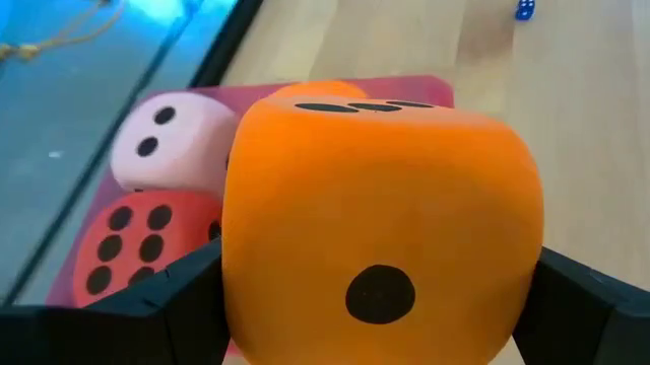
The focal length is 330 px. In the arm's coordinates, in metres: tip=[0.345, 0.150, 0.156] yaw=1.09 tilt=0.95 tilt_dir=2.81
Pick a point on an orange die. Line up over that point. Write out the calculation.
Orange die: at (381, 223)
Spot straight below the gripper: (358, 243)
Gap right in the picture ≈ 0.009 m
Gap up in the picture ≈ -0.013 m (as if seen from straight overhead; perspective puts the point's pixel above the landing spot)
Picture right, in the arm's axes = (cos(yaw), sin(yaw)) = (cos(1.09), sin(1.09)) = (0.462, 0.887)
Picture up, in the arm's axes = (-sin(yaw), cos(yaw)) = (-0.887, 0.462)
Move = gap right × picture right + gap up × picture up = 0.009 × (0.462, 0.887) + (-0.013) × (-0.887, 0.462) = (0.016, 0.002) m
New position = tip + move = (0.345, 0.150) + (0.016, 0.002) = (0.361, 0.152) m
Distance to move = √(0.016² + 0.002²) = 0.016 m
Lined up already (within 0.02 m)? 0.016 < 0.02, so yes
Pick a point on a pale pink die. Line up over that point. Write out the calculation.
Pale pink die: at (168, 137)
Spot straight below the gripper: (358, 243)
Gap right in the picture ≈ -0.132 m
Gap up in the picture ≈ 0.109 m
Picture right, in the arm's axes = (cos(yaw), sin(yaw)) = (cos(1.09), sin(1.09)) = (0.462, 0.887)
Picture up, in the arm's axes = (-sin(yaw), cos(yaw)) = (-0.887, 0.462)
Move = gap right × picture right + gap up × picture up = -0.132 × (0.462, 0.887) + 0.109 × (-0.887, 0.462) = (-0.158, -0.067) m
New position = tip + move = (0.345, 0.150) + (-0.158, -0.067) = (0.187, 0.083) m
Distance to move = √((-0.158)² + (-0.067)²) = 0.172 m
Lined up already (within 0.02 m)? 0.172 ≥ 0.02, so no
